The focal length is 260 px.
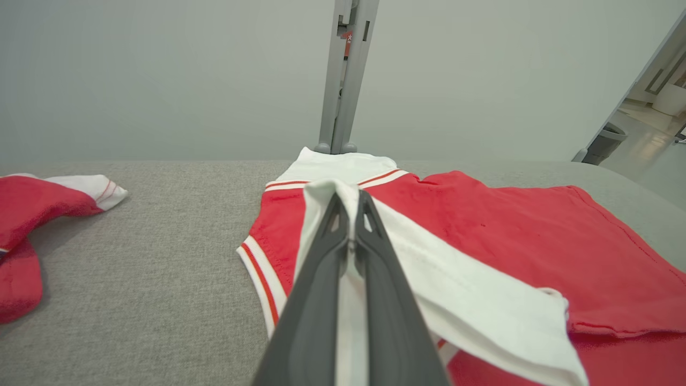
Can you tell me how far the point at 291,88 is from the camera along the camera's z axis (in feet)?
1.709

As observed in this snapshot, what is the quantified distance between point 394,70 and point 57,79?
60.5 cm

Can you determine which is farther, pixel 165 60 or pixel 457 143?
pixel 457 143

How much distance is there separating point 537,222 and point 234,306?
0.286 m

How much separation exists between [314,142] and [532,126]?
0.691m

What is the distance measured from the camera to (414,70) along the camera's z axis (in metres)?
0.574

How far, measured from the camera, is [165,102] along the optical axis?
469mm

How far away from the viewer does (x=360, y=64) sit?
0.536 metres

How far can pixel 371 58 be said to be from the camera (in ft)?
1.750

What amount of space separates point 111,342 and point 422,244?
17.0cm

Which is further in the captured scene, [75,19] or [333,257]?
[75,19]

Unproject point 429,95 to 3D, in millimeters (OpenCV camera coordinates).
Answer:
(208, -217, 625)

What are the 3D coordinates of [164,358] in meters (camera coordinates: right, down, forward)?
(-0.093, 0.091, 0.131)

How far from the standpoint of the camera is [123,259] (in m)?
0.171

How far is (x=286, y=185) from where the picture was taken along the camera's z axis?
25.2 cm

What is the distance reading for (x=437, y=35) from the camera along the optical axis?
54.1 centimetres

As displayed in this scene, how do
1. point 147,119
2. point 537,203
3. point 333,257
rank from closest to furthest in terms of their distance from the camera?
point 333,257, point 537,203, point 147,119

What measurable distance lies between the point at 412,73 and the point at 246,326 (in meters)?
0.581

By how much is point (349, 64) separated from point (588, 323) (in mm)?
521

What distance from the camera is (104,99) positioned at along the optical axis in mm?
436

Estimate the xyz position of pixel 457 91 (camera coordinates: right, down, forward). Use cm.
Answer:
(28.4, -23.3, 64.0)

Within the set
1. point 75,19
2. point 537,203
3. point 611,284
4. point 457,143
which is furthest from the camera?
point 457,143

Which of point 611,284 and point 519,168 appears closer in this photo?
point 611,284
